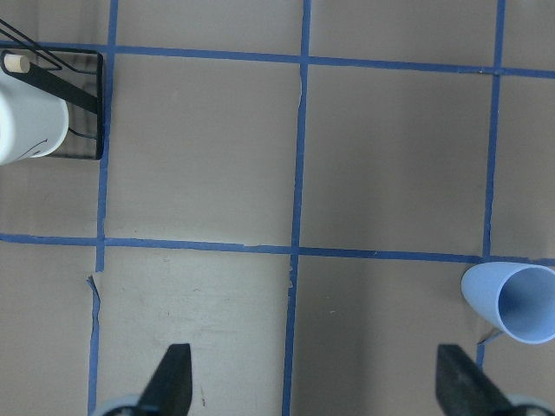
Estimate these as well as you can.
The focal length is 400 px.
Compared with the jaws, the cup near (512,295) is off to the right.
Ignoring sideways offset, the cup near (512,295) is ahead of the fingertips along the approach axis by thirty-three centimetres.
